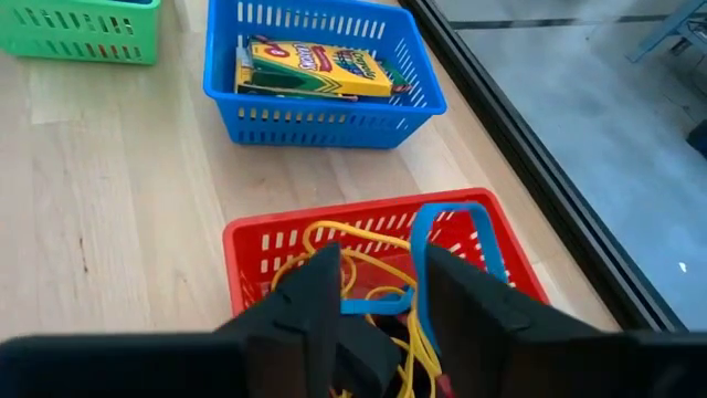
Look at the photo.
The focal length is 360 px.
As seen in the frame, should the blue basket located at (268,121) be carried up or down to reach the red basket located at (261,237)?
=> Down
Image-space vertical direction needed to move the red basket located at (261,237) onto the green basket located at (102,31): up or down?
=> Up
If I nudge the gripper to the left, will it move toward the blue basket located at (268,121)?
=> Yes
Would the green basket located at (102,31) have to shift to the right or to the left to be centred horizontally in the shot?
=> Right
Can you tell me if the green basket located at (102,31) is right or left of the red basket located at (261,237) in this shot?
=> Left
